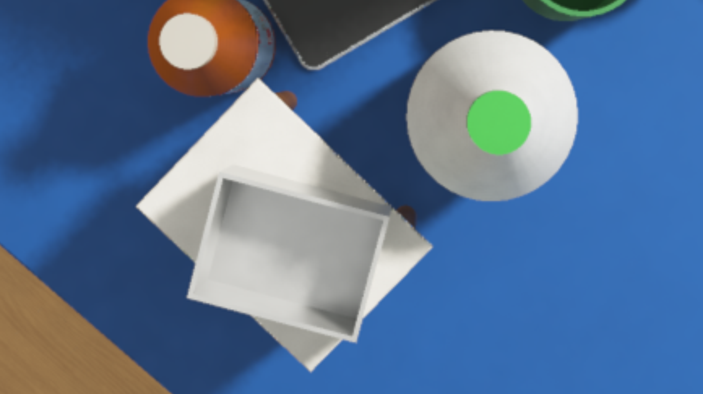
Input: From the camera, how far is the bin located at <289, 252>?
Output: approx. 88.8 centimeters
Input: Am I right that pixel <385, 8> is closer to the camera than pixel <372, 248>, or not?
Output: no
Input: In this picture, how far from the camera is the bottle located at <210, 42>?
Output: approx. 85.5 centimeters
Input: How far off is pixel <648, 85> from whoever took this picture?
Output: approx. 102.8 centimeters
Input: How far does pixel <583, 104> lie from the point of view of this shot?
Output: approx. 103.1 centimeters
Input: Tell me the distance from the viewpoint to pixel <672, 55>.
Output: approx. 102.6 centimeters
